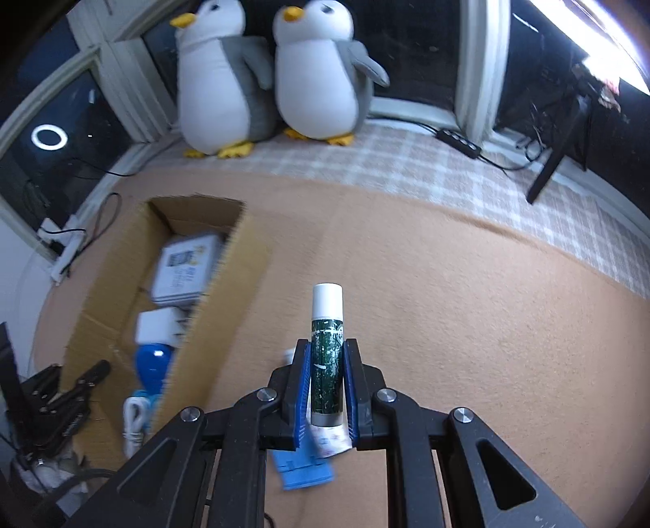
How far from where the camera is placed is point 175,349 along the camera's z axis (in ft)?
0.611

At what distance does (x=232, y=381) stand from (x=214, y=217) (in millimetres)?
146

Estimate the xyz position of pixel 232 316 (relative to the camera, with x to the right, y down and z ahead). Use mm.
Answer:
(-72, 27, 181)

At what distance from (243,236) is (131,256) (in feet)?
0.567

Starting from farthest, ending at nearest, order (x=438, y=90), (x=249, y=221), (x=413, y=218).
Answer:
(x=438, y=90) → (x=413, y=218) → (x=249, y=221)

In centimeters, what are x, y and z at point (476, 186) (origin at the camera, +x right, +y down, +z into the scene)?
(17.3, -11.0, 23.7)

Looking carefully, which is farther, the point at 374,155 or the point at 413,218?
the point at 374,155

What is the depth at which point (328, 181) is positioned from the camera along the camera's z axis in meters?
0.265

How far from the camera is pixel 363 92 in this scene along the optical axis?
0.792ft

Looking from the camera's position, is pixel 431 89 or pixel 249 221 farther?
pixel 431 89

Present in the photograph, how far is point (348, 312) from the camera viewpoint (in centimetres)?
19.4

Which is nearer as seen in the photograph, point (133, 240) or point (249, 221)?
point (249, 221)

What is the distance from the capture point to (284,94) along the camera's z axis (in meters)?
0.251

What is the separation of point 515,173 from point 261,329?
35.7 centimetres

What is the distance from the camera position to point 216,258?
20.2 centimetres

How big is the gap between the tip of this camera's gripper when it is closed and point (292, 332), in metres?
0.071

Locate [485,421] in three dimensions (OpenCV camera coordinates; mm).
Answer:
(118, 104, 137)

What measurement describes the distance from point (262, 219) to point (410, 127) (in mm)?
254

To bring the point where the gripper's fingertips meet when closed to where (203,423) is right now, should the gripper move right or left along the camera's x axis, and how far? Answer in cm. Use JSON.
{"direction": "left", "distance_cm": 3.8}

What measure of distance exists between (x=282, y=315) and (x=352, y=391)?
0.130 metres

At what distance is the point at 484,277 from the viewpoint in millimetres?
187

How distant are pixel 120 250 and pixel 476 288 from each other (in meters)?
0.357

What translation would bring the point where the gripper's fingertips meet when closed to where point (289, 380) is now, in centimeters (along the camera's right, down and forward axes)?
(-1.4, -0.1, -4.5)

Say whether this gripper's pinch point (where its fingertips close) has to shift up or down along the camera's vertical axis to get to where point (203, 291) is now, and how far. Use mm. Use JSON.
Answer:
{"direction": "up", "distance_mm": 28}

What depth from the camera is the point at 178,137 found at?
0.443m

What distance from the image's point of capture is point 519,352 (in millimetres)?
153

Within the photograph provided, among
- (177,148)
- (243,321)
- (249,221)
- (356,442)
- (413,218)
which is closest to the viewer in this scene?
(356,442)
